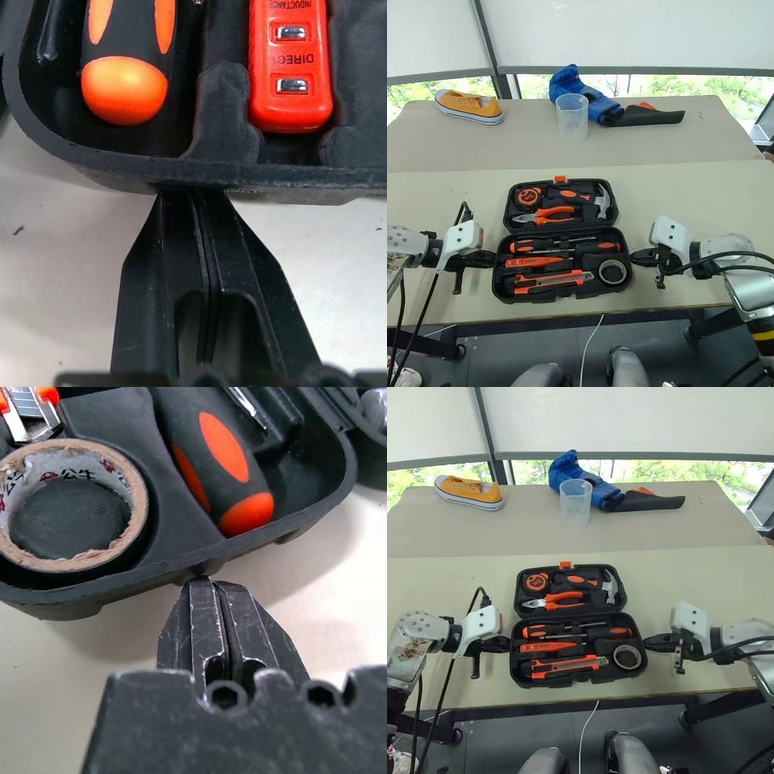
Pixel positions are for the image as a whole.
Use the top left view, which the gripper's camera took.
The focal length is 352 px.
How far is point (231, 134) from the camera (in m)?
0.088
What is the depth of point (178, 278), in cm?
6.0
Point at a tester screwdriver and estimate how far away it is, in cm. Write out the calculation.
Pixel: (288, 45)
Edges: (248, 47), (328, 46)
Size in pixels = √((328 - 248)² + (47 - 46)²) = 80 px
Physical size ≈ 2.2 cm
Distance = focal length · physical size / size in pixels = 352 · 2.2 / 80 = 9.7 cm
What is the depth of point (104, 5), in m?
0.098
